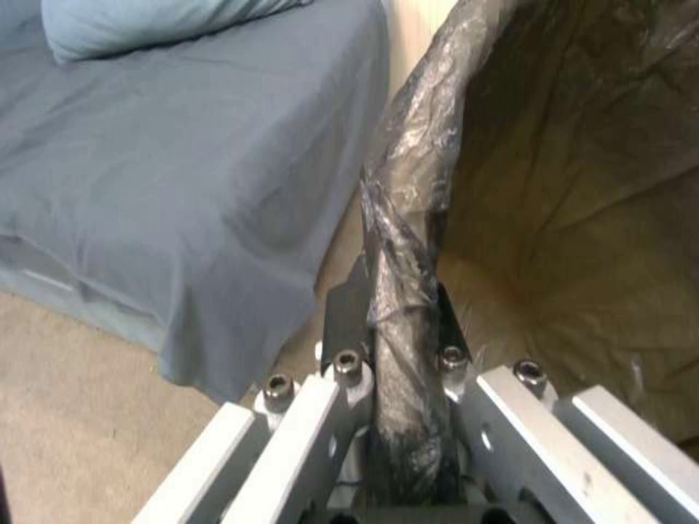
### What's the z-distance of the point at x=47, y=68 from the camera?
about 0.887 m

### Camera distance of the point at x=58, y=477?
about 0.617 m

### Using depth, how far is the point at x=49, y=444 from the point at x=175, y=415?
about 0.237 m

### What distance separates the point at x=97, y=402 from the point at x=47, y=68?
about 0.659 m

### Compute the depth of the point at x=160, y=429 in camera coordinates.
about 0.652 m

